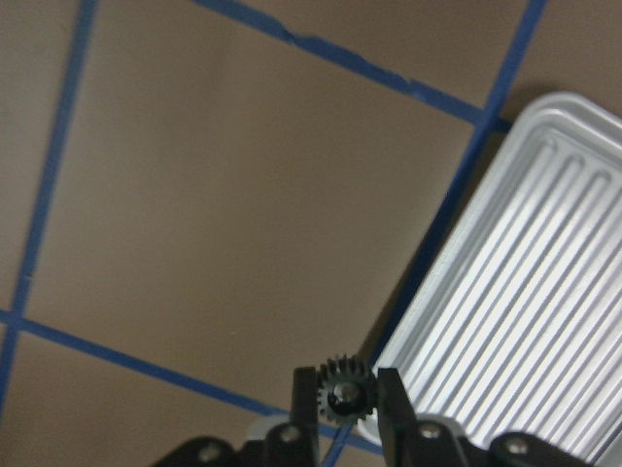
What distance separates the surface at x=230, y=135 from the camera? ~10.9 inches
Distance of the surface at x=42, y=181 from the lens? ~11.3 inches
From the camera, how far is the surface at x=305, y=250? ~11.6 inches
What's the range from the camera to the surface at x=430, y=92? ~10.6 inches
